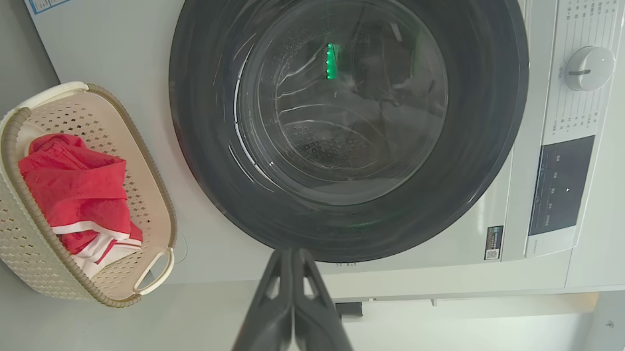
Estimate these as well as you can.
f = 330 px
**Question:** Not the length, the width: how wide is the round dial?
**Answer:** Probably around 6.2cm.

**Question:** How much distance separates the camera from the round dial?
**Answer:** Looks like 41.3cm.

